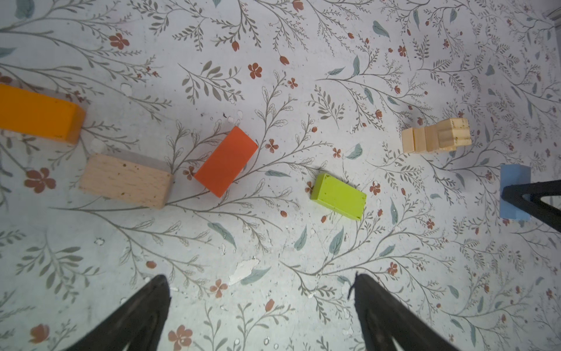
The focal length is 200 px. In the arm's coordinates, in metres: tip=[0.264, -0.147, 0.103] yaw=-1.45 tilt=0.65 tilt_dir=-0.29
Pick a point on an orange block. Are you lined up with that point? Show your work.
Orange block: at (234, 151)
Where the gripper would land, going straight down: (232, 243)
Offset right in the image ~ -0.001 m
Offset up in the image ~ 0.081 m
Image right, in the arm's axes = (cos(yaw), sin(yaw)) = (cos(-1.45), sin(-1.45)) = (0.121, -0.993)
Image up, in the arm's axes = (-sin(yaw), cos(yaw)) = (0.993, 0.121)
Move = offset right * image right + offset up * image up = -0.001 * (0.121, -0.993) + 0.081 * (0.993, 0.121) = (0.080, 0.011) m
New position = tip + move = (0.264, -0.147) + (0.080, 0.011) = (0.344, -0.136) m
Length of the move = sqrt(0.080**2 + 0.011**2) = 0.081 m
Lined up (within 0.02 m)? 0.081 >= 0.02, so no
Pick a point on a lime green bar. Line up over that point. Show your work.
Lime green bar: at (334, 194)
Where the gripper would land, going straight down: (232, 243)
Offset right in the image ~ 0.107 m
Offset up in the image ~ 0.043 m
Image right, in the arm's axes = (cos(yaw), sin(yaw)) = (cos(-1.45), sin(-1.45)) = (0.121, -0.993)
Image up, in the arm's axes = (-sin(yaw), cos(yaw)) = (0.993, 0.121)
Move = offset right * image right + offset up * image up = 0.107 * (0.121, -0.993) + 0.043 * (0.993, 0.121) = (0.056, -0.101) m
New position = tip + move = (0.264, -0.147) + (0.056, -0.101) = (0.320, -0.248) m
Length of the move = sqrt(0.056**2 + (-0.101)**2) = 0.115 m
Lined up already (within 0.02 m)? 0.115 >= 0.02, so no
